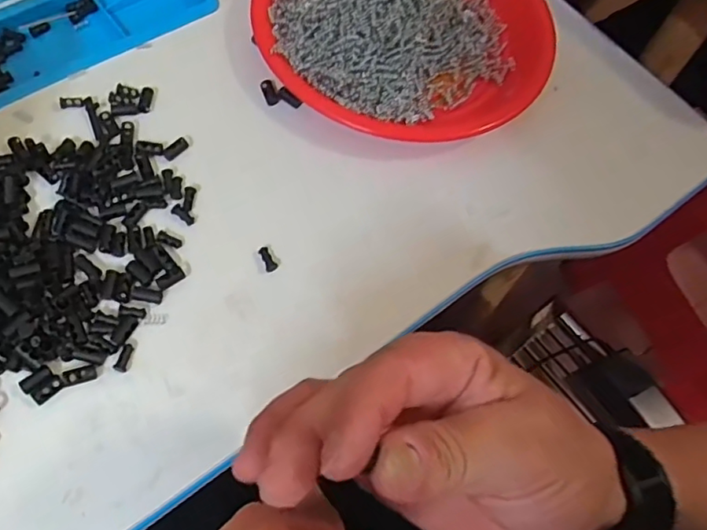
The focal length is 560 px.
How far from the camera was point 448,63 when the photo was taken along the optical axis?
44.3 cm

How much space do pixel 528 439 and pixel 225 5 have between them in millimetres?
405

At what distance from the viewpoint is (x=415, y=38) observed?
414mm

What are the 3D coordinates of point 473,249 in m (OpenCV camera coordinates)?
(0.079, -0.011, 0.397)

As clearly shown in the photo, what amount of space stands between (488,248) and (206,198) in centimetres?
19.4

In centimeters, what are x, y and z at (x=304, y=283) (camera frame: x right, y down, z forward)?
(-3.2, 1.2, 35.6)

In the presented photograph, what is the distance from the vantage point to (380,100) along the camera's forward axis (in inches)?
16.03

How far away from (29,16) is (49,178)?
170 mm

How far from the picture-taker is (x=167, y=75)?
402 millimetres

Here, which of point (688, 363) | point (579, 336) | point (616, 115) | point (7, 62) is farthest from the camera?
point (688, 363)

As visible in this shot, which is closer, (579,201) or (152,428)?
(152,428)

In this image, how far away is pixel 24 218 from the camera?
33.5 cm

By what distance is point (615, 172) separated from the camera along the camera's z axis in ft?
1.98

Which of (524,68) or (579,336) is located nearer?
(524,68)

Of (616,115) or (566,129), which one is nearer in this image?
(616,115)

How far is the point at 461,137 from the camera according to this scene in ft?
1.34

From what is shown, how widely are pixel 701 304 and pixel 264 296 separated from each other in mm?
1388

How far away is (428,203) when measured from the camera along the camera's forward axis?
398mm

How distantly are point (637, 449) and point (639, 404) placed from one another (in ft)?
2.25

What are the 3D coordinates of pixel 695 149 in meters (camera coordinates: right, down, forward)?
(0.263, -0.091, 0.485)

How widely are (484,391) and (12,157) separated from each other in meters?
0.33

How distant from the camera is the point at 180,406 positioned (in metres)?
0.31

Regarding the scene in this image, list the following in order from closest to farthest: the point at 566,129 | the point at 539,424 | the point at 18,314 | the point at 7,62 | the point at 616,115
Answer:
the point at 539,424 → the point at 18,314 → the point at 7,62 → the point at 616,115 → the point at 566,129
